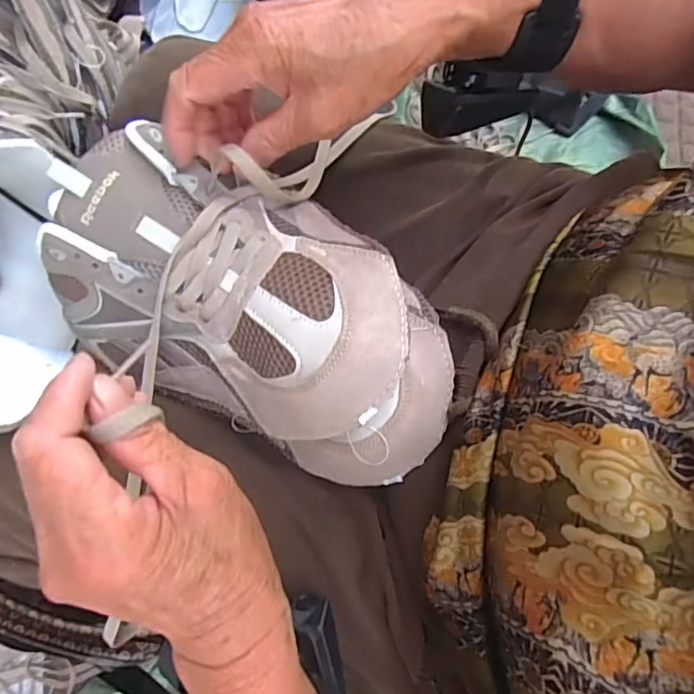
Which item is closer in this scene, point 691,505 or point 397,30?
point 691,505

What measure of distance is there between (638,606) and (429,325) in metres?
0.163

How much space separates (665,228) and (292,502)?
0.223 m

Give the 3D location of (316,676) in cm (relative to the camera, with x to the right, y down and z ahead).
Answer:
(-1.4, 14.7, 24.0)

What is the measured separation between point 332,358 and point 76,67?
0.310 metres

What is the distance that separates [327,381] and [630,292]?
0.415 ft

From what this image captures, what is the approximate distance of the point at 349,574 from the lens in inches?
12.25

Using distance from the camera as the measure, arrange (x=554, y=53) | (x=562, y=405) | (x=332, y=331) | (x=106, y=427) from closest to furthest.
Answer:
(x=106, y=427) → (x=562, y=405) → (x=332, y=331) → (x=554, y=53)

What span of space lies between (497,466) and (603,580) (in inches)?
2.92

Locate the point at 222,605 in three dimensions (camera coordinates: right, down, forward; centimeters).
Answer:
(-4.5, 9.3, 19.2)

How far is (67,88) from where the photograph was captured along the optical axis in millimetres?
368

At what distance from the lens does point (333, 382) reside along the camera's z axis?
0.257 meters

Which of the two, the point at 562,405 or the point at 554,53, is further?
the point at 554,53

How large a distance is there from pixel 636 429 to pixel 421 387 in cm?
10.4

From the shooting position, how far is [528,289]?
29.8cm

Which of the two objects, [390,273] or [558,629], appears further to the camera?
[390,273]

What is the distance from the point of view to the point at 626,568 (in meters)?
0.191

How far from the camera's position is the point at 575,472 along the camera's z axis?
0.683ft

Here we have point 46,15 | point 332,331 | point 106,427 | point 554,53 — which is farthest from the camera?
point 46,15

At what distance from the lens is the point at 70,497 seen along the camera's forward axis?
16.3 cm

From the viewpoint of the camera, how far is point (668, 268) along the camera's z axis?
0.217 metres

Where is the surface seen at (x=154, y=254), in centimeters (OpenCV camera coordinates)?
(-10.6, -5.0, 29.5)

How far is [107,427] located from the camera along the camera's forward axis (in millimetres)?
188
